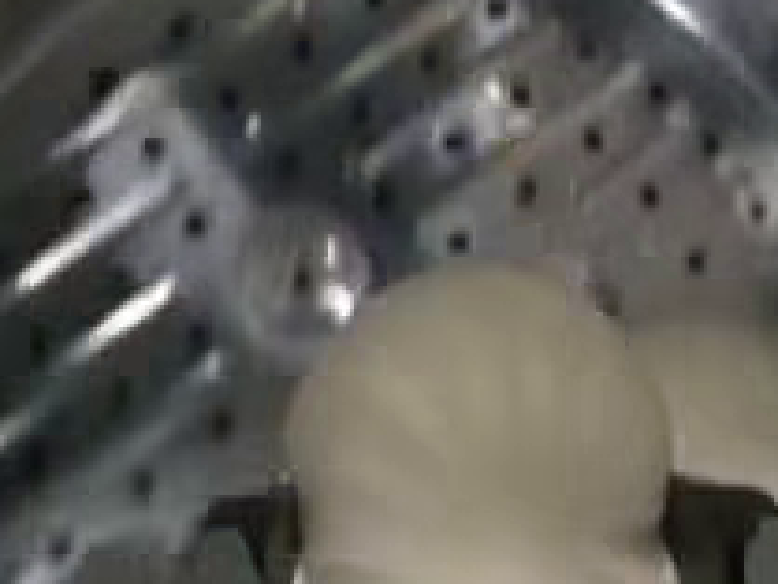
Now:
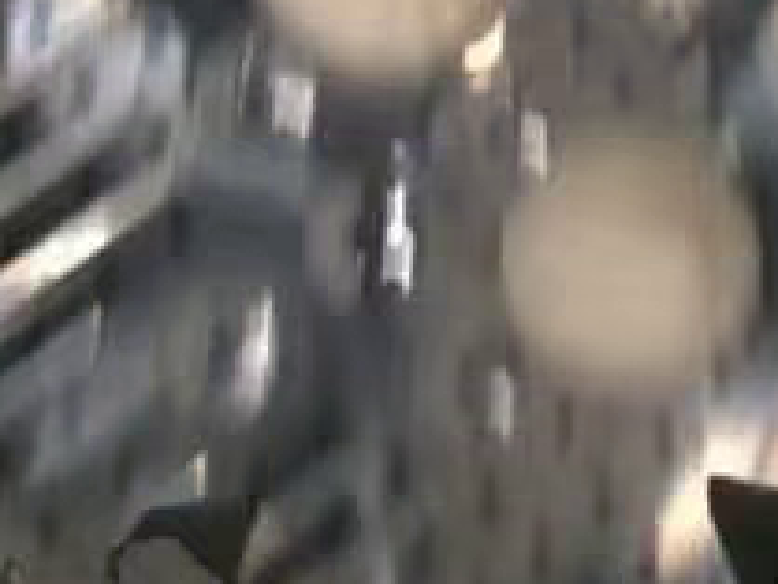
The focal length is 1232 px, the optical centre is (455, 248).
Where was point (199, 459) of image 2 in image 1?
out of view
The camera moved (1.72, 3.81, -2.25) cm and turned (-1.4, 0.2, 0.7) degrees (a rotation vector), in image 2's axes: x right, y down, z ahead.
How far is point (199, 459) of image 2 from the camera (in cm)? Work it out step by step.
In image 1: out of view, so can't triangulate
Estimated depth: about 34.1 cm
